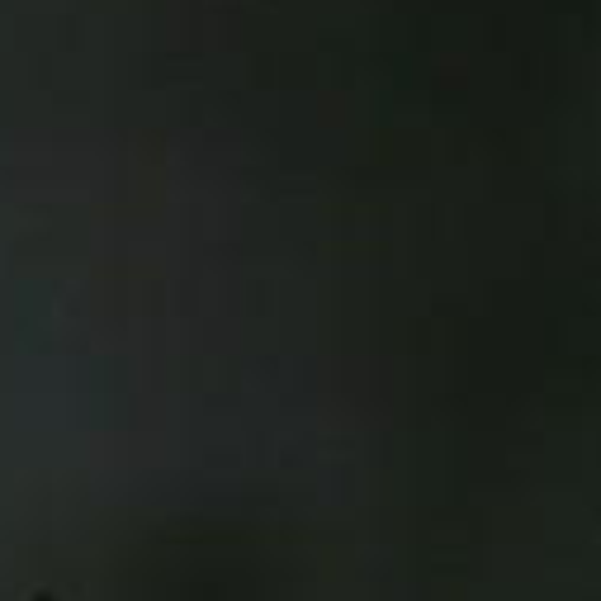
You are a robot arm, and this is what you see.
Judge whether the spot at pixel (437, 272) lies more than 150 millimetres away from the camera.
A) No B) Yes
B)

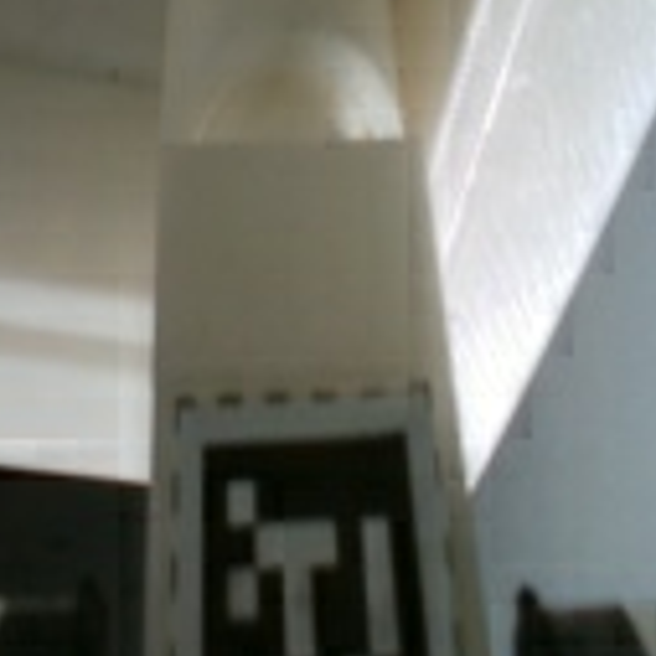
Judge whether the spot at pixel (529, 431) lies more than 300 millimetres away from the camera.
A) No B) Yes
A)

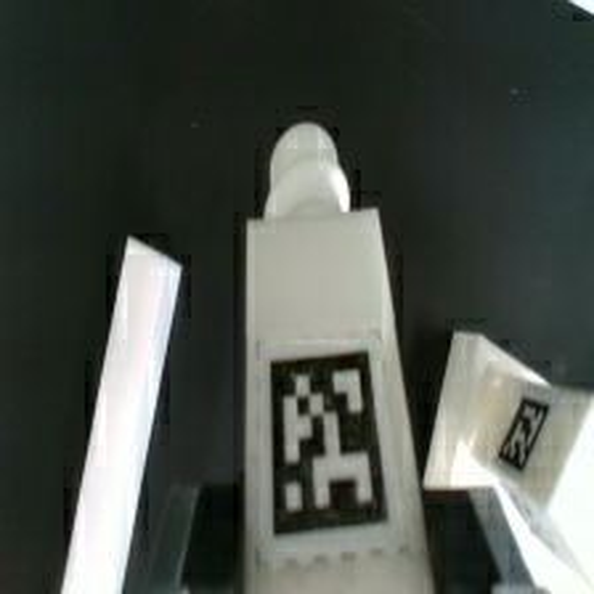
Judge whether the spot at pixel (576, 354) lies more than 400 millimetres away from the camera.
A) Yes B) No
B)

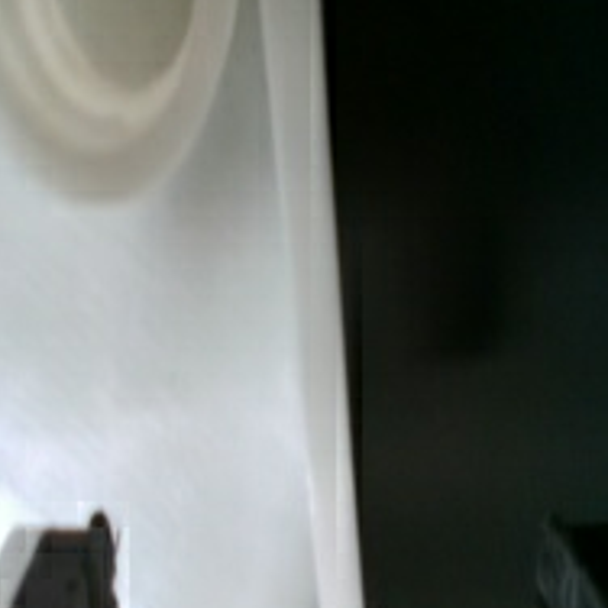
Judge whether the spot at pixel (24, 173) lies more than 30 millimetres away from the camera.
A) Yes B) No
A)

